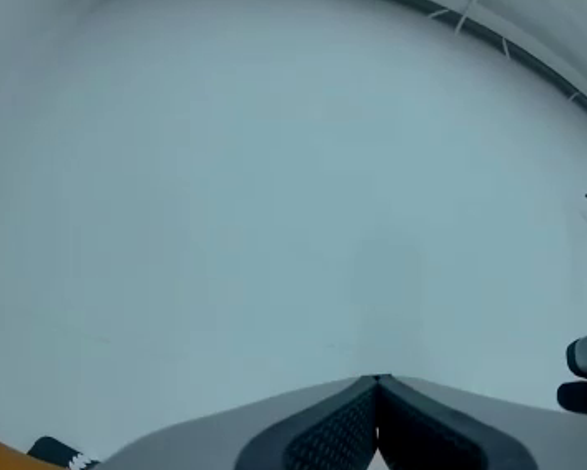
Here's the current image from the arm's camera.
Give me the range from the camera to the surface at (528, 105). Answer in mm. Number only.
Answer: 900
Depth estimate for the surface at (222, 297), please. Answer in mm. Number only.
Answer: 565
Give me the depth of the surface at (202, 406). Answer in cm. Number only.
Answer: 48.0
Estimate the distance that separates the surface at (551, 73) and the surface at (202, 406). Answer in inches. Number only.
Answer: 101.6
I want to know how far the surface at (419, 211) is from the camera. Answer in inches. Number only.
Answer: 25.6
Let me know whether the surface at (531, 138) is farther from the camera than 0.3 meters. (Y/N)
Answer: Y.
